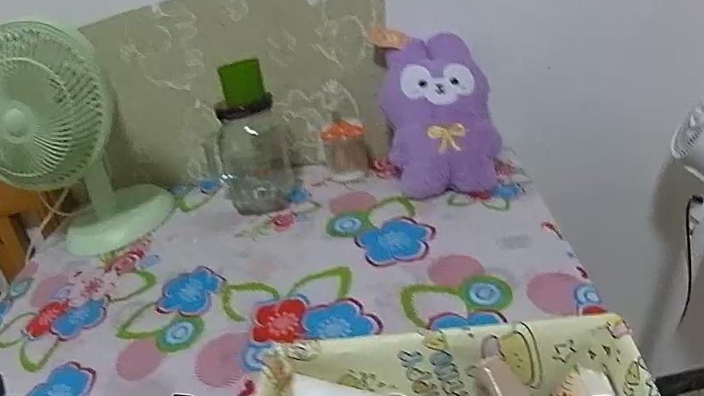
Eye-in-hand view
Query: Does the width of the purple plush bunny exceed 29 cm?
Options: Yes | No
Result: No
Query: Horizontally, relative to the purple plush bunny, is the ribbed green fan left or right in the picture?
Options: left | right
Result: left
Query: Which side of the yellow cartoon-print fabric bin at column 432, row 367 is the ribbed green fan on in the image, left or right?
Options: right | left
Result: left
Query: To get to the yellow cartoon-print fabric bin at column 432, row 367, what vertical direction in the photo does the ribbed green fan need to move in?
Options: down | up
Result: down
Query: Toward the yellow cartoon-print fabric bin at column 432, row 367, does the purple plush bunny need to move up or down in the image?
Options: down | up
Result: down
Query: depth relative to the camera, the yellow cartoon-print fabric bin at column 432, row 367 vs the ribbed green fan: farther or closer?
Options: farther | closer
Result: closer
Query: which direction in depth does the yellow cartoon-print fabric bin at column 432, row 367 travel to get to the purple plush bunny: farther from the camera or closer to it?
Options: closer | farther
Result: farther
